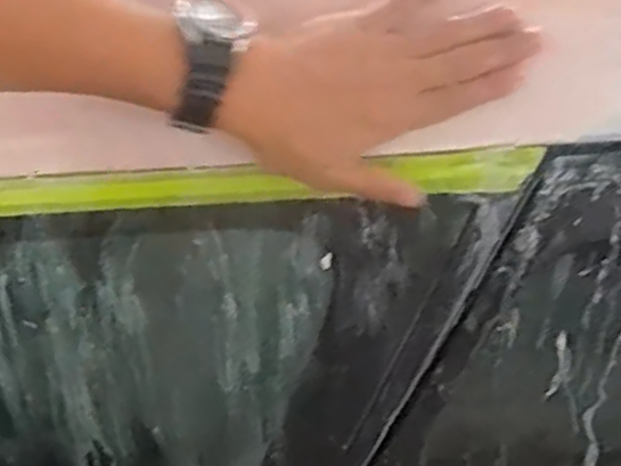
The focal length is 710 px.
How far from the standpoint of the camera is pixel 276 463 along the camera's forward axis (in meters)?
0.645

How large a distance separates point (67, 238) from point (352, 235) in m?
0.199

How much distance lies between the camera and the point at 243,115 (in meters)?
0.397

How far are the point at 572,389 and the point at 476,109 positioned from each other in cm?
28.6

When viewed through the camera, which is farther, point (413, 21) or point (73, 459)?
point (73, 459)

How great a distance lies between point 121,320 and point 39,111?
0.564ft

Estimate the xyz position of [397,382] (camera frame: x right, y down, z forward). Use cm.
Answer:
(6.6, 11.9, 58.8)

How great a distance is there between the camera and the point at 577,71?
1.527ft

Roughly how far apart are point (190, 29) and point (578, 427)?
49.6cm

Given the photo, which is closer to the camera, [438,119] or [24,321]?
[438,119]

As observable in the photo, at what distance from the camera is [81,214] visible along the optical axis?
0.473 meters

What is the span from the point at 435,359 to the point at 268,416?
0.144 m

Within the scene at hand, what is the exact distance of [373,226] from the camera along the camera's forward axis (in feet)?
1.646

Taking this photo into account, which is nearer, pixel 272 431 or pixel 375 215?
pixel 375 215

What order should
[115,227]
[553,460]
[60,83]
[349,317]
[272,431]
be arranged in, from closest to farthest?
[60,83] → [115,227] → [349,317] → [272,431] → [553,460]

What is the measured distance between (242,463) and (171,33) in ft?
1.356

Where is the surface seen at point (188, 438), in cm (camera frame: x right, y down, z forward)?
(-10.8, 17.7, 60.9)

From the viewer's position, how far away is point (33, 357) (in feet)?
1.754

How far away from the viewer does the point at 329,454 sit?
637 millimetres

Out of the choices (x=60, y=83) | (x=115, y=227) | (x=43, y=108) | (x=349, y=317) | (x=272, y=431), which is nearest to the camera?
(x=60, y=83)

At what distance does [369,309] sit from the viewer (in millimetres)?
540

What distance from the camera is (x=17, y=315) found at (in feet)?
1.670

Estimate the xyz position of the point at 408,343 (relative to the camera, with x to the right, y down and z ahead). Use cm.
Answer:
(7.1, 8.4, 56.3)
